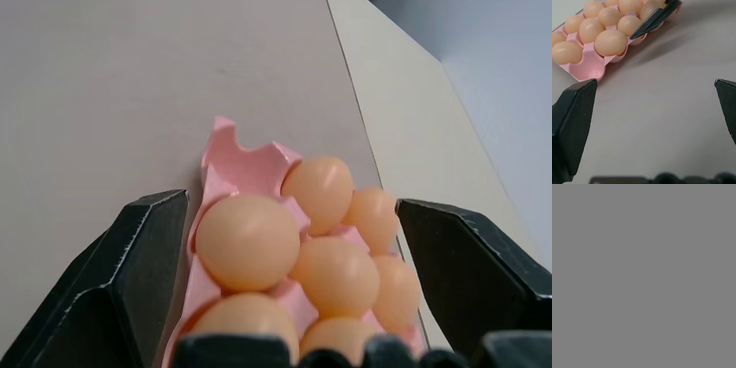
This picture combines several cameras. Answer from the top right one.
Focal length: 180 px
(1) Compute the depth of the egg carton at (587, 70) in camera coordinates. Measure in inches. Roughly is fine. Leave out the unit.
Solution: 10
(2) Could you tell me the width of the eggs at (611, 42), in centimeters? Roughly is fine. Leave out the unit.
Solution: 5
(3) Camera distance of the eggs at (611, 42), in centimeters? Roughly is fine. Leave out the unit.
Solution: 26
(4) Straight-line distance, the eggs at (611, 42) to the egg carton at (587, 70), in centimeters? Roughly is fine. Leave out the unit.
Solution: 5
